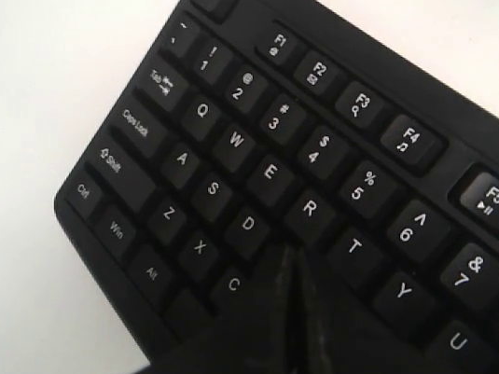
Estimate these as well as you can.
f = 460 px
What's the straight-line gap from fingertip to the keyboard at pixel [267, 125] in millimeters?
about 66 mm
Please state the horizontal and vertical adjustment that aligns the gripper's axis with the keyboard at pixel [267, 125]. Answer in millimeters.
8 mm to the left, 33 mm up
